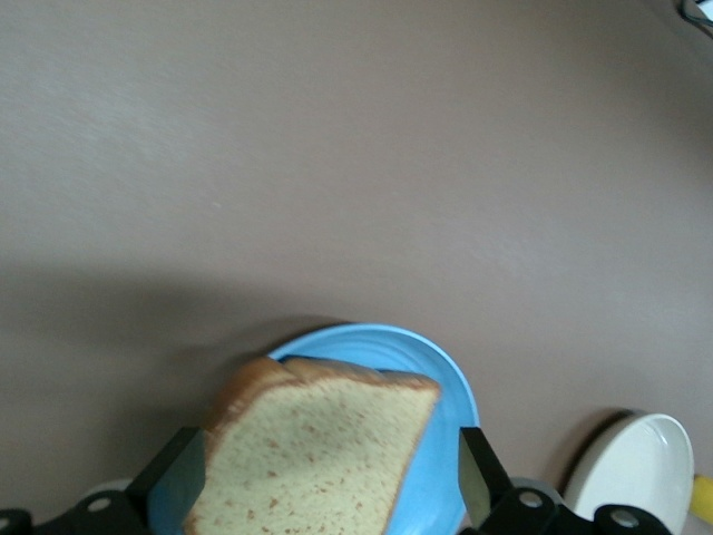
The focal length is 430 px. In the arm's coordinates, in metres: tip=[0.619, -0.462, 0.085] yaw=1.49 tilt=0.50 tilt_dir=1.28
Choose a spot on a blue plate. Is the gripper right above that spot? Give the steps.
Blue plate: pixel (429, 507)
Spot straight below the gripper: (290, 386)
Error right in the image: about 0.104 m
Error up in the image: about -0.127 m
Image right, in the arm's axes = (cos(yaw), sin(yaw)) = (cos(1.49), sin(1.49)) = (0.081, 0.997)
Image up, in the arm's axes = (-sin(yaw), cos(yaw)) = (-0.997, 0.081)
Move = error right * image right + error up * image up = 0.104 * (0.081, 0.997) + (-0.127) * (-0.997, 0.081) = (0.135, 0.093) m
New position = tip + move = (0.619, -0.462) + (0.135, 0.093) = (0.754, -0.369) m
Distance to move = sqrt(0.135^2 + 0.093^2) = 0.164 m
Lined up (within 0.02 m)? 0.164 >= 0.02, so no
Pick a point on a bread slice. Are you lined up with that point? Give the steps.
Bread slice: pixel (313, 439)
Spot straight below the gripper: (290, 386)
Error right in the image: about 0.013 m
Error up in the image: about -0.034 m
Image right, in the arm's axes = (cos(yaw), sin(yaw)) = (cos(1.49), sin(1.49)) = (0.081, 0.997)
Image up, in the arm's axes = (-sin(yaw), cos(yaw)) = (-0.997, 0.081)
Move = error right * image right + error up * image up = 0.013 * (0.081, 0.997) + (-0.034) * (-0.997, 0.081) = (0.035, 0.010) m
New position = tip + move = (0.619, -0.462) + (0.035, 0.010) = (0.654, -0.452) m
Distance to move = sqrt(0.035^2 + 0.010^2) = 0.036 m
Lined up (within 0.02 m)? 0.036 >= 0.02, so no
